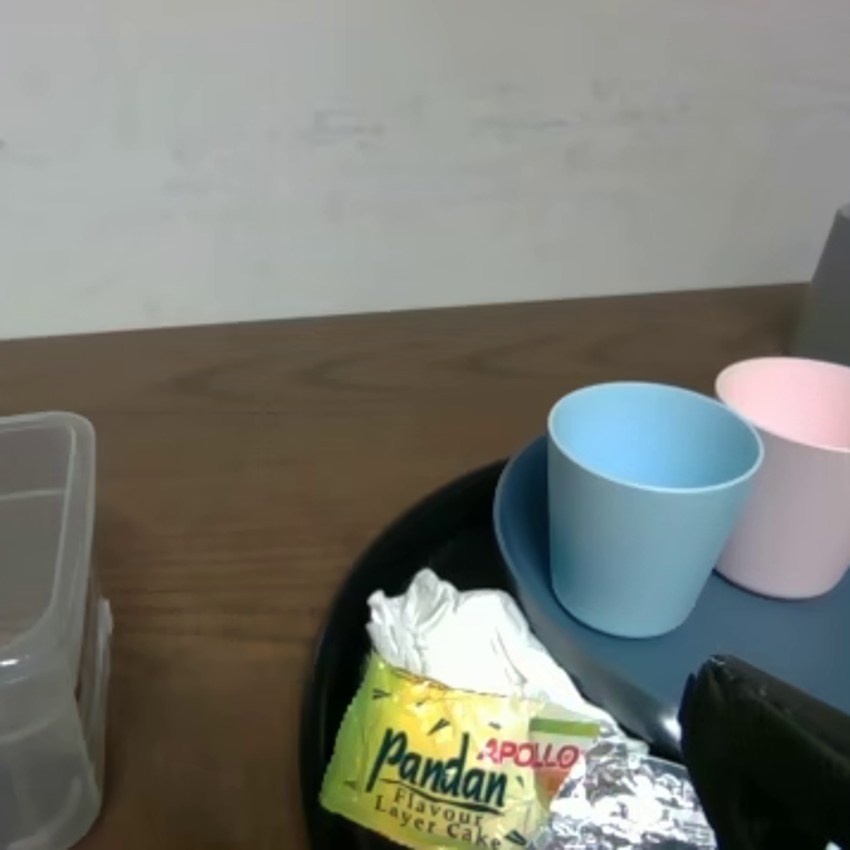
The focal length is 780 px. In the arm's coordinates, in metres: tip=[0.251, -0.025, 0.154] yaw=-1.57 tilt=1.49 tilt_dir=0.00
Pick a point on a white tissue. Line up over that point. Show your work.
White tissue: at (453, 636)
Spot straight below the gripper: below the image
Offset right in the image: about 0.046 m
Offset up in the image: about 0.132 m
Image right, in the arm's axes = (cos(yaw), sin(yaw)) = (cos(-1.57), sin(-1.57)) = (0.001, -1.000)
Image up, in the arm's axes = (-sin(yaw), cos(yaw)) = (1.000, 0.001)
Move = offset right * image right + offset up * image up = 0.046 * (0.001, -1.000) + 0.132 * (1.000, 0.001) = (0.132, -0.046) m
Goal = tip + move = (0.251, -0.025) + (0.132, -0.046) = (0.383, -0.071) m
Distance to move = sqrt(0.132^2 + (-0.046)^2) = 0.140 m
Lined up already (within 0.02 m)? 0.140 >= 0.02, so no
